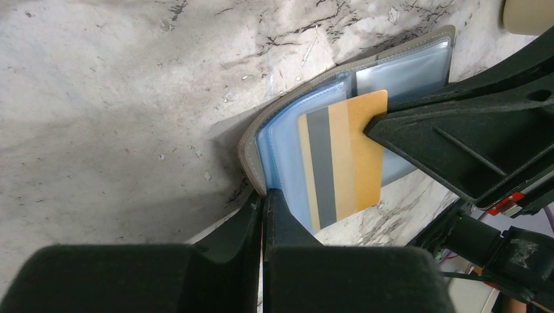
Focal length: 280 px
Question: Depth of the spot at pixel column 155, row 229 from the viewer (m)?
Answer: 0.123 meters

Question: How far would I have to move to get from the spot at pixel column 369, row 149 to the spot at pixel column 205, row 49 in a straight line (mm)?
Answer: 110 millimeters

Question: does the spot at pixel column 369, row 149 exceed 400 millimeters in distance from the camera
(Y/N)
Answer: N

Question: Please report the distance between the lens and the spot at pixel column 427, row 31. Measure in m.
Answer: 0.198 meters

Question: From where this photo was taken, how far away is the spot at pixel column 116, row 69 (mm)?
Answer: 91 millimeters

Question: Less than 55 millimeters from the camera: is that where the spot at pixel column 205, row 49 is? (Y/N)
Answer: N

